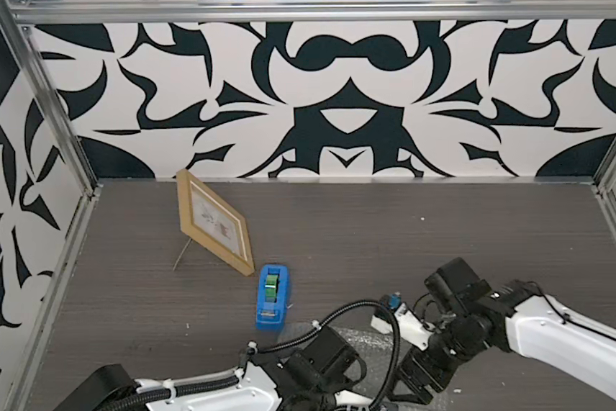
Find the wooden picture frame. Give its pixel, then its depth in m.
(208, 219), 1.022 m
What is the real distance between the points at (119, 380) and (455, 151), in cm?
93.0
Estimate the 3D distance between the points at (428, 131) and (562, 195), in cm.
34.9
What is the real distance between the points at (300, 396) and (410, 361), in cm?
18.8
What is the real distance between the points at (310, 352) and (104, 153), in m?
0.763
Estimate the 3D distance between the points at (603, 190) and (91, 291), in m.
1.157
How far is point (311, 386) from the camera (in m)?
0.688
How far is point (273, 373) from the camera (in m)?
0.641
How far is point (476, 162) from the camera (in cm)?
123.1
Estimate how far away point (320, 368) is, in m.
0.691
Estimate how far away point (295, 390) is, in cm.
64.0
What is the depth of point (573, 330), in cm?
56.7
